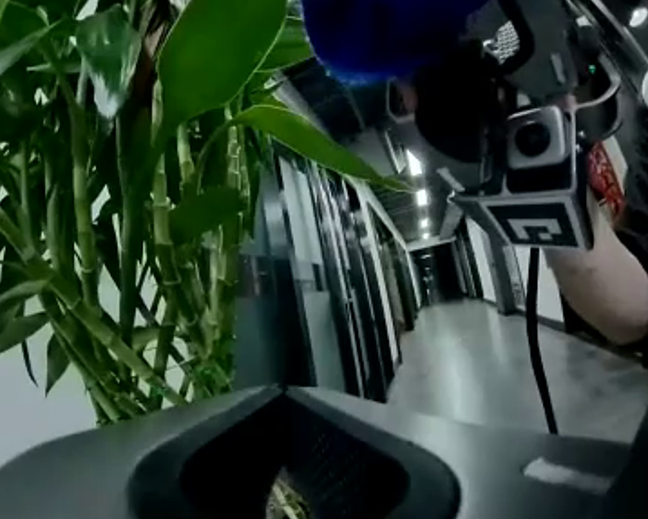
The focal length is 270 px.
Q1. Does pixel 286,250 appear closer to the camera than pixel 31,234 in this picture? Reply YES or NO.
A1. NO.

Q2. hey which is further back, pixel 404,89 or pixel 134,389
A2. Pixel 134,389.

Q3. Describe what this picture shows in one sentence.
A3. A leafy green plant with jointed stems stands on the left, while a person's arm and a device with a camera appear on the right in front of a long indoor corridor.

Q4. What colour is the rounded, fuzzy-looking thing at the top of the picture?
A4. Dark blue

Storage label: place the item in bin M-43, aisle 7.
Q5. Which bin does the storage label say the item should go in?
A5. The item should go in bin M-43.

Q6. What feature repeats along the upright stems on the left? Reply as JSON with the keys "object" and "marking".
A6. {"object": "plant stems", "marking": "ring-like joints"}

